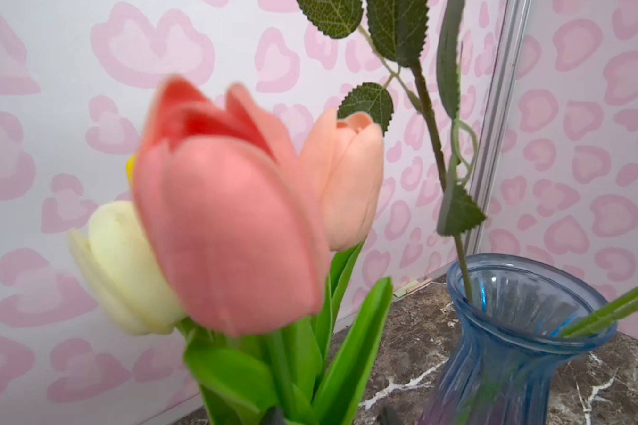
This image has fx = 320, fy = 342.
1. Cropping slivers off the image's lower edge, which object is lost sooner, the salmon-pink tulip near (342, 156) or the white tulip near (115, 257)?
the white tulip
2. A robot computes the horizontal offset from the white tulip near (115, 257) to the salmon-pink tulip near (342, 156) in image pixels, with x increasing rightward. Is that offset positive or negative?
positive
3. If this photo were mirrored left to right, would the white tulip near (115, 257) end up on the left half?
no
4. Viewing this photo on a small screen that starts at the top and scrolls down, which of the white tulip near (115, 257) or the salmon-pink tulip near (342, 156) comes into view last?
the white tulip
